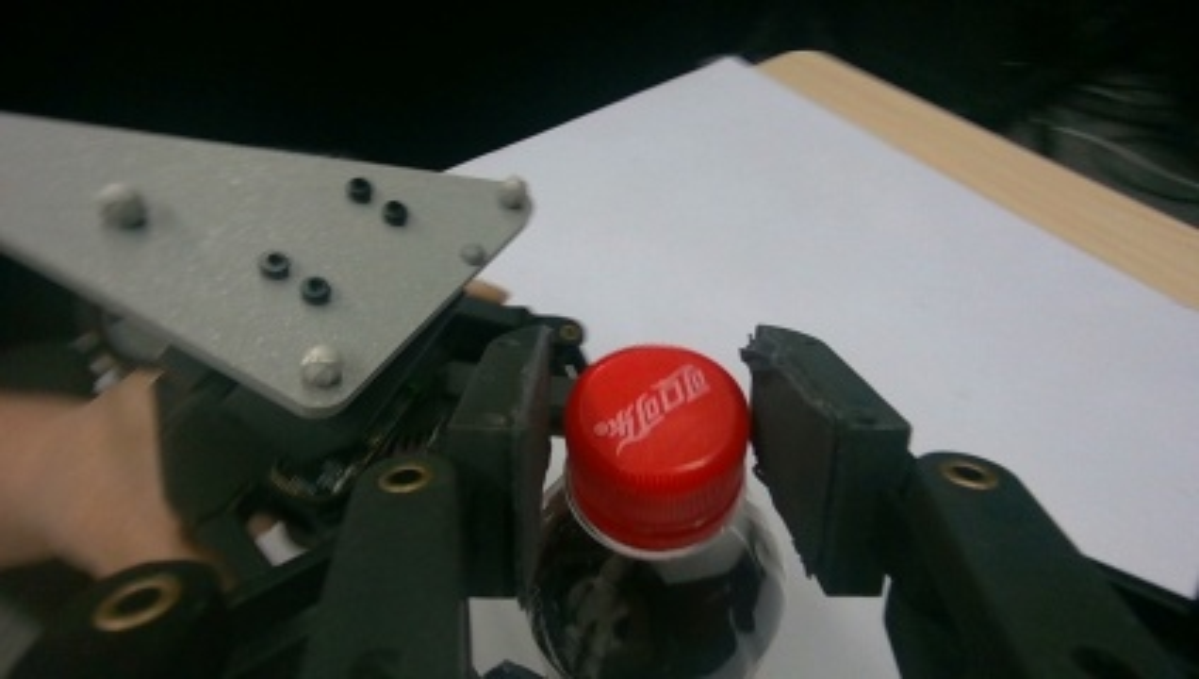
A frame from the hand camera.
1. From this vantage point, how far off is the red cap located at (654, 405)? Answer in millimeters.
Looking through the camera, the red cap located at (654, 405) is about 114 mm away.
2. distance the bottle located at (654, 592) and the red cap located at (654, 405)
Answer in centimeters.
The estimated distance from the red cap located at (654, 405) to the bottle located at (654, 592) is 4.1 cm.
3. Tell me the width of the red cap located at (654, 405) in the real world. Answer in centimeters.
The span of the red cap located at (654, 405) from edge to edge is 3.1 cm.
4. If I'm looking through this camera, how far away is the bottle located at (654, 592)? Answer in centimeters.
Seen from the camera, the bottle located at (654, 592) lies at a depth of 12.5 cm.
